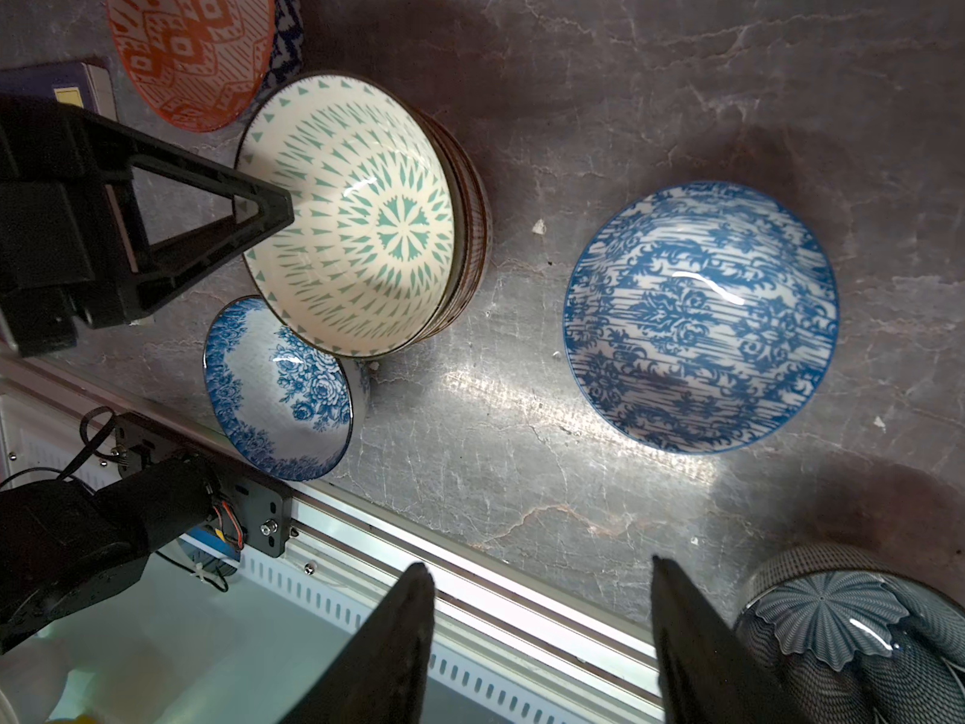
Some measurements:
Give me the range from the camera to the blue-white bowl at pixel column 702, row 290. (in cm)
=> 22.6 centimeters
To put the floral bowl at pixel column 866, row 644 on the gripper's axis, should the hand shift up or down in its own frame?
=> Down
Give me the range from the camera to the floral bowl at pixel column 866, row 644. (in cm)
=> 23.7 centimeters
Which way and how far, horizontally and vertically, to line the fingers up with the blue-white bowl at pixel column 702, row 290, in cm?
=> 9.0 centimeters right; 1.7 centimeters up
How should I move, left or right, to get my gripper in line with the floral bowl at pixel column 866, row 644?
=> Right
